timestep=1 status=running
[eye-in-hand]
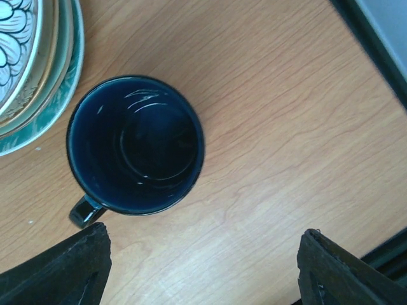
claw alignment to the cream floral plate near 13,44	Left by 15 centimetres and up by 6 centimetres.
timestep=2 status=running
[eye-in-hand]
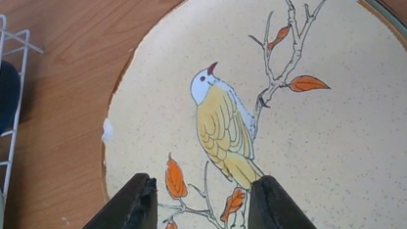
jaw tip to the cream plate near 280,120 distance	12 centimetres.
